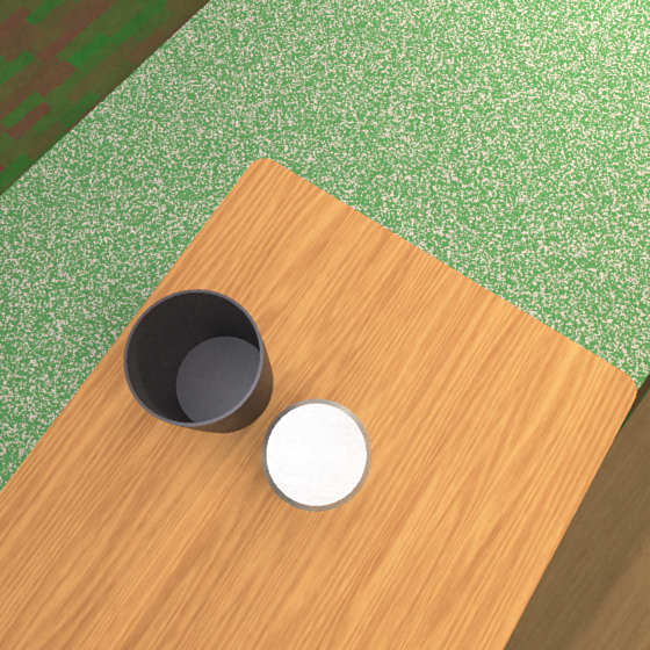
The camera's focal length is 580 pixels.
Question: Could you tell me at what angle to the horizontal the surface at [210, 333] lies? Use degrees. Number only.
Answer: 86

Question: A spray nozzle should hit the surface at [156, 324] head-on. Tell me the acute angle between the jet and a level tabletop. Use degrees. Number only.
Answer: 1

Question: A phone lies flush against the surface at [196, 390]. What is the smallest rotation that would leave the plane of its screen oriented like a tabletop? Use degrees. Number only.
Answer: 0

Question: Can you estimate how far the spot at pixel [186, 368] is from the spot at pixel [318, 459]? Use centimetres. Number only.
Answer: 18

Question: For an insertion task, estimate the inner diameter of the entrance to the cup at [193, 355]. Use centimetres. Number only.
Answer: 9

